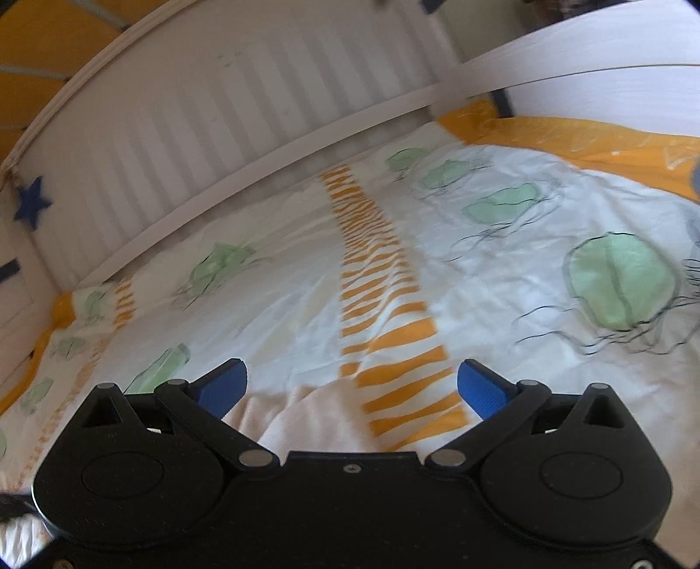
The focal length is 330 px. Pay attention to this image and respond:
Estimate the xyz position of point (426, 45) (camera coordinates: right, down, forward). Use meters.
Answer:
(0.253, -0.852, 0.899)

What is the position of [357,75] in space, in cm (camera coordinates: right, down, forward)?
(1.0, -73.7, 96.6)

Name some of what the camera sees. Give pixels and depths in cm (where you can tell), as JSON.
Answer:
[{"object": "sweater", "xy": [306, 421]}, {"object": "blue star", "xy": [30, 203]}, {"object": "bedspread", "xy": [502, 270], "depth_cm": 29.1}, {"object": "white side rail", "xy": [589, 66], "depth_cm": 38.8}, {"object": "white slatted bed rail", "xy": [211, 131], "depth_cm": 97.6}]

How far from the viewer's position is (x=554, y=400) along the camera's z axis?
0.078m

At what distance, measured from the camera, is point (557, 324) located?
0.193m

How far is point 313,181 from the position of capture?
96.9cm

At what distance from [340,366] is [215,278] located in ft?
2.164

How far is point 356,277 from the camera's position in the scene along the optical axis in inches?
17.26

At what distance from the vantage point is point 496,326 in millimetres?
234

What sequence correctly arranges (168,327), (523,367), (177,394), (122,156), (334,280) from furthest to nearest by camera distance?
1. (122,156)
2. (168,327)
3. (334,280)
4. (523,367)
5. (177,394)

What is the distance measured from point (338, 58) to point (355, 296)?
97.3cm

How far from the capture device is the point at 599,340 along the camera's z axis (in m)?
0.160

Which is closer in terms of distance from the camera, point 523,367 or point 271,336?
point 523,367

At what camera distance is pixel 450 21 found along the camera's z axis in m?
0.798

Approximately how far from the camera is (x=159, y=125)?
0.933m

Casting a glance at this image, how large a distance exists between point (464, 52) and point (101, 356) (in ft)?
4.852

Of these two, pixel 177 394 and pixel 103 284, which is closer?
pixel 177 394

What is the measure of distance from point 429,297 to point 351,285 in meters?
0.139
